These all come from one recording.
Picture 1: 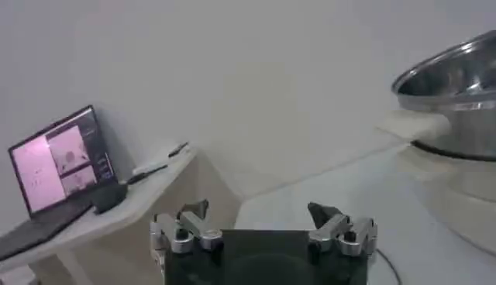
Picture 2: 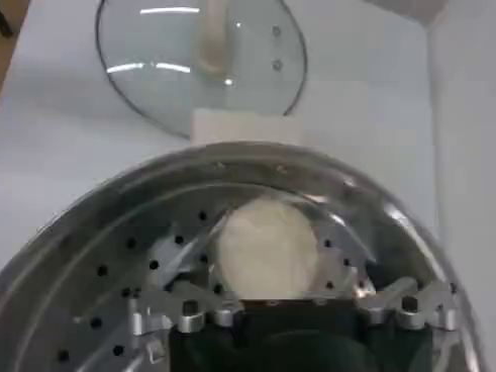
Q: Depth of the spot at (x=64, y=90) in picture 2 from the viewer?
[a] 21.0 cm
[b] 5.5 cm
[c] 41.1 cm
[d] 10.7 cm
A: c
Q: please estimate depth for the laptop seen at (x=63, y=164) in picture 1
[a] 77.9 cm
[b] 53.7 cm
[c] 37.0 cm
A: a
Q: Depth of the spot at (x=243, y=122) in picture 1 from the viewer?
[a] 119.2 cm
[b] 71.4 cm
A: b
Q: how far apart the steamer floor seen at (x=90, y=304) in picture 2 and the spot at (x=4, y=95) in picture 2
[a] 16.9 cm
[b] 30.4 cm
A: b
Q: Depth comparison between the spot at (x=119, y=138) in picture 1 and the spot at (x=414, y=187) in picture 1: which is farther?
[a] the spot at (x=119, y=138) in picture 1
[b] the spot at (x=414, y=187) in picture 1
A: a
